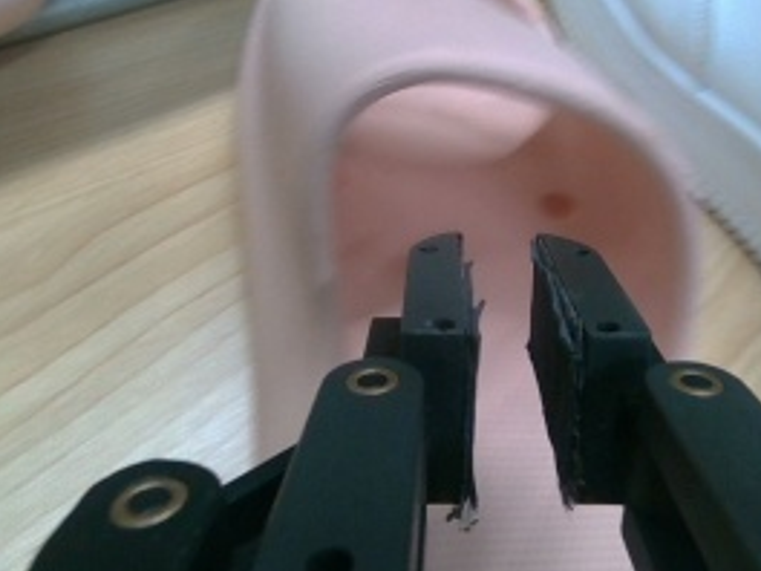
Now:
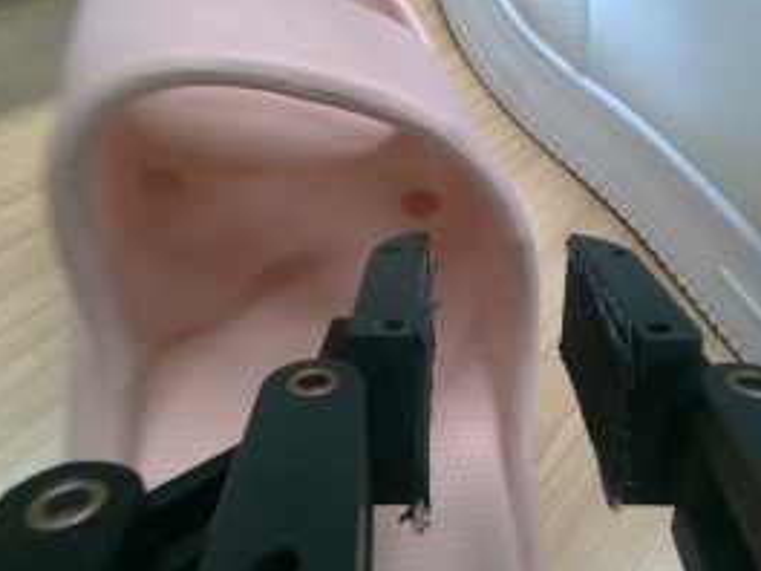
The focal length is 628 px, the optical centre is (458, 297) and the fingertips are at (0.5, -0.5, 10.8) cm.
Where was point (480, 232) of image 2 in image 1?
[625, 232]
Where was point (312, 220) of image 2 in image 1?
[451, 218]
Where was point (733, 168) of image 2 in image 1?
out of view
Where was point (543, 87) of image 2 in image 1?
[659, 102]
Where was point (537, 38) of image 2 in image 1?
[655, 55]
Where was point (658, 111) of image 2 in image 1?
out of view
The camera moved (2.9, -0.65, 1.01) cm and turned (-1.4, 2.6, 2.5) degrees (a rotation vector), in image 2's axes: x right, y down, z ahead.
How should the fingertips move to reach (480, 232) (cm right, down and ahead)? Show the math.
Match in image 1: (625, 232)
Lens distortion: small
Without the rotation = (625, 232) rotated by (1.4, -2.6, -2.5) degrees = (592, 211)
Parallax in x = 592 - 480 = 112 px
Pixels from centre = 592 - 458 = 134 px
Depth = (focal length × move right - pixels from centre × move ahead) / parallax = (628 × 2.9 - 134 × 1.01) / 112 = (1821.2 - 135.34) / 112 = 1685.86 / 112 = 15.1 cm
Right of the camera = (x - centre x) × depth / focal length = (480 - 458) × 15.1 / 628 = 0.5 cm
Down from the camera = (y - centre y) × depth / focal length = (232 - 297) × 15.1 / 628 = -1.6 cm
From the fingertips = (right, down, depth) - fingertips = (0.5, -1.6, 15.1) - (0.5, -0.5, 10.8) = (0.0, -1.1, 4.3) cm
Is that point where the fingertips would close? no
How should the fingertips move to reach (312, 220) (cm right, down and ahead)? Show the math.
Match in image 1: (451, 218)
Lens distortion: small
Without the rotation = (451, 218) rotated by (1.4, -2.6, -2.5) degrees = (419, 203)
Parallax in x = 419 - 312 = 107 px
Pixels from centre = 419 - 458 = -39 px
Depth = (focal length × move right - pixels from centre × move ahead) / parallax = (628 × 2.9 - (-39) × 1.01) / 107 = (1821.2 - (-39.39)) / 107 = 1860.59 / 107 = 17.4 cm
Right of the camera = (x - centre x) × depth / focal length = (312 - 458) × 17.4 / 628 = -4.0 cm
Down from the camera = (y - centre y) × depth / focal length = (220 - 297) × 17.4 / 628 = -2.1 cm
From the fingertips = (right, down, depth) - fingertips = (-4.0, -2.1, 17.4) - (0.5, -0.5, 10.8) = (-4.5, -1.6, 6.6) cm
Is that point where the fingertips would close? no
